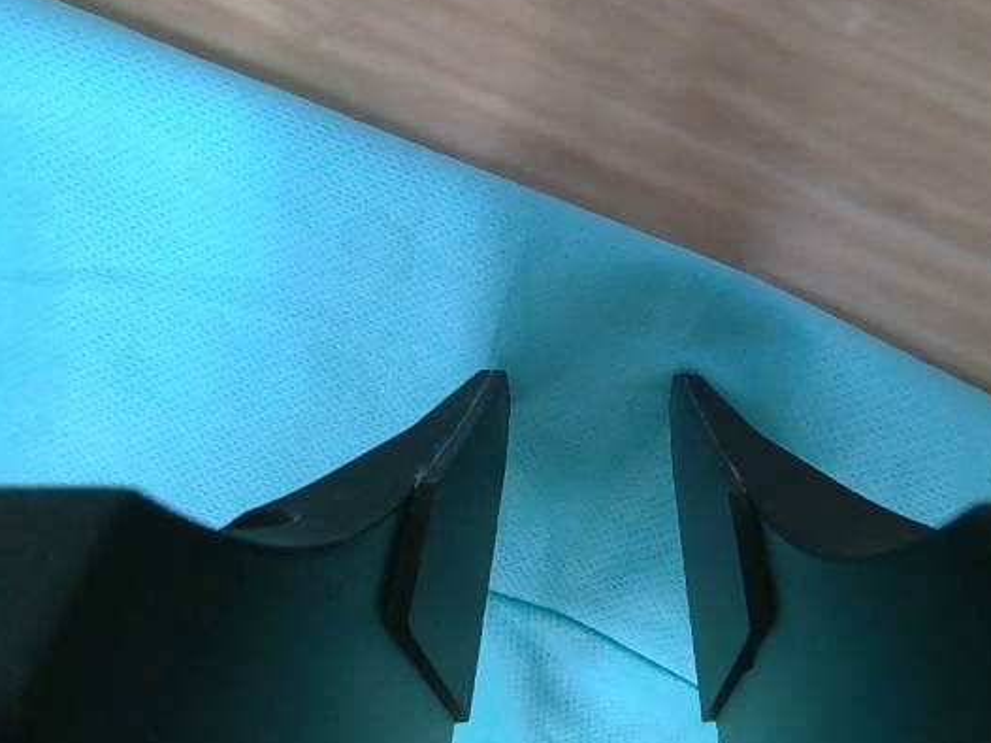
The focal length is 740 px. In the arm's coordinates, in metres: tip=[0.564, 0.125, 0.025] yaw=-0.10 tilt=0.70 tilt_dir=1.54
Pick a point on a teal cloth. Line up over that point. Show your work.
Teal cloth: at (245, 280)
Spot straight below the gripper: (584, 391)
Gap right in the image ≈ -0.069 m
Gap up in the image ≈ 0.022 m
Image right, in the arm's axes = (cos(yaw), sin(yaw)) = (cos(-0.10), sin(-0.10)) = (0.995, -0.100)
Image up, in the arm's axes = (-sin(yaw), cos(yaw)) = (0.100, 0.995)
Move = gap right * image right + gap up * image up = -0.069 * (0.995, -0.100) + 0.022 * (0.100, 0.995) = (-0.066, 0.029) m
Goal = tip + move = (0.564, 0.125) + (-0.066, 0.029) = (0.498, 0.154) m
Distance to move = sqrt((-0.066)^2 + 0.029^2) = 0.072 m
Lined up to begin with (within 0.02 m)? 0.072 >= 0.02, so no
